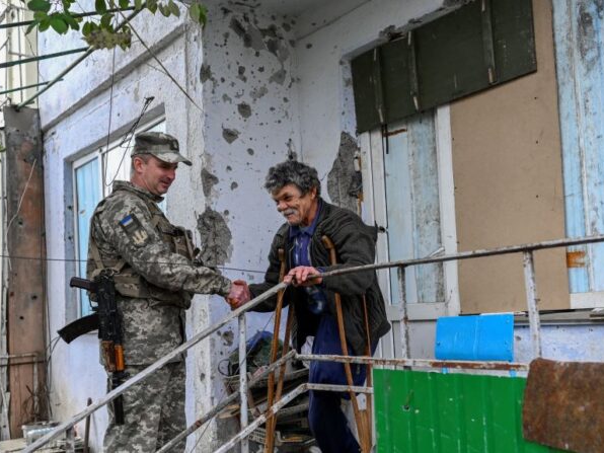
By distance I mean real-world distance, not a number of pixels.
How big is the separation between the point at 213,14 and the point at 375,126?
1.47 meters

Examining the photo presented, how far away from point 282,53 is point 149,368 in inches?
119

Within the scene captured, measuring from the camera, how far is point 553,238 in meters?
3.63

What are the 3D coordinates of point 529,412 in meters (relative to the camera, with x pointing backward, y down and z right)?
(-2.41, 0.64, 0.78)

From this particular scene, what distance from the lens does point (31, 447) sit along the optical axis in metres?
2.95

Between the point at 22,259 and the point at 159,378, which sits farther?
the point at 22,259

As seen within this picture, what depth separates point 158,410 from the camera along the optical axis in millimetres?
3696

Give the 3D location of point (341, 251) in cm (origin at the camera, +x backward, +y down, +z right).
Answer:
(-357, 13, 20)

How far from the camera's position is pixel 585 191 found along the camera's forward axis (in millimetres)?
3530

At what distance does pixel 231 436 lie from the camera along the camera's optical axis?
4899mm

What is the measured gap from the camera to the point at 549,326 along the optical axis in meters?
3.47

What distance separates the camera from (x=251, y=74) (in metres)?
5.30

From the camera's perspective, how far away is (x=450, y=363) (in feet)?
8.92

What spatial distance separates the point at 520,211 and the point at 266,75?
2.37m

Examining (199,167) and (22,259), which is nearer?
(199,167)

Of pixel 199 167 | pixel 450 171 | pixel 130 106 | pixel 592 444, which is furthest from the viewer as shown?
pixel 130 106

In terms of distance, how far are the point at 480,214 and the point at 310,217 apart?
3.33 ft

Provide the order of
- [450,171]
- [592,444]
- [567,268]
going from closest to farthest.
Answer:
[592,444] < [567,268] < [450,171]

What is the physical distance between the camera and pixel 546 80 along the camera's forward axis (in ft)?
12.2

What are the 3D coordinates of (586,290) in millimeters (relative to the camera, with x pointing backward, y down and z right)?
(-3505, 320, 1424)

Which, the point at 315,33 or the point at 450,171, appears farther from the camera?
the point at 315,33

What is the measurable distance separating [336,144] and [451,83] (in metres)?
1.07

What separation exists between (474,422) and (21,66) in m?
8.64
